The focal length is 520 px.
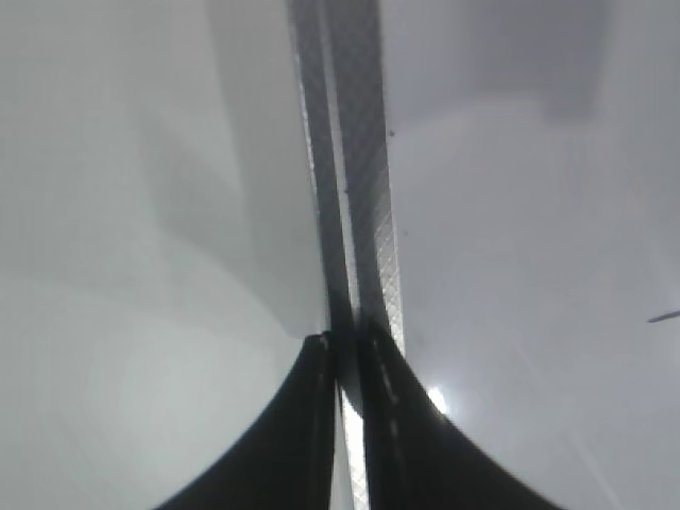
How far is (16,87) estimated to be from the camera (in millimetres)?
101

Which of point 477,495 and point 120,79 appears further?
point 120,79

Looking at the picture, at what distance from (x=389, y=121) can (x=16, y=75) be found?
0.235 feet

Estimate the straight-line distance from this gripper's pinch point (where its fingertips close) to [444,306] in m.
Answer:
0.029

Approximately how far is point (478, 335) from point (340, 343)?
33mm

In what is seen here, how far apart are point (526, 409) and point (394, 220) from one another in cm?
6.4

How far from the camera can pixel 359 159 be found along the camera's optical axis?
105 mm

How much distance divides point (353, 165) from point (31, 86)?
2.48 inches

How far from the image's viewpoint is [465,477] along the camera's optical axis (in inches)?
2.65

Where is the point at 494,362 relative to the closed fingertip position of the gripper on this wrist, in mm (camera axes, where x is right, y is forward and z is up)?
(35, 8, 5)

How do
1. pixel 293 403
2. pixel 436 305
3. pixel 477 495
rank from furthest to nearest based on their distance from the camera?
pixel 436 305, pixel 293 403, pixel 477 495

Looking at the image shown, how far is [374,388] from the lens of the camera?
0.308 ft

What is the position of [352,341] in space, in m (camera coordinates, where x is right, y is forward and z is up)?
(0.003, 0.120, -0.024)

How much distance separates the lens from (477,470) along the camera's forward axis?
7.0 centimetres

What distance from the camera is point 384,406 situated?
0.087m

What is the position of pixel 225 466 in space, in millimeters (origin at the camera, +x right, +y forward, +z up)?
(-15, 70, -31)

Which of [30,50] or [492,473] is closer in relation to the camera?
[492,473]

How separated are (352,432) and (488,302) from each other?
48 millimetres

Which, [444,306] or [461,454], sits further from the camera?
[444,306]

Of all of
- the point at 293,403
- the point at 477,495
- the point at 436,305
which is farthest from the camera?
the point at 436,305

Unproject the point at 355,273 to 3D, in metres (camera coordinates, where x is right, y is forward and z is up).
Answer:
(0.003, 0.114, -0.008)

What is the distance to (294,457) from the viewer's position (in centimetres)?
7.2

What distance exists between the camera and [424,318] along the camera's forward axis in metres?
0.122

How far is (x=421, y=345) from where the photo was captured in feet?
0.409

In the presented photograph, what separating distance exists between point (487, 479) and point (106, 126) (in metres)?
0.089

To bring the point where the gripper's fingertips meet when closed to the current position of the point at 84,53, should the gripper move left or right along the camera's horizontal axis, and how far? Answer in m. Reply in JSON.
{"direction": "left", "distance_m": 0.050}
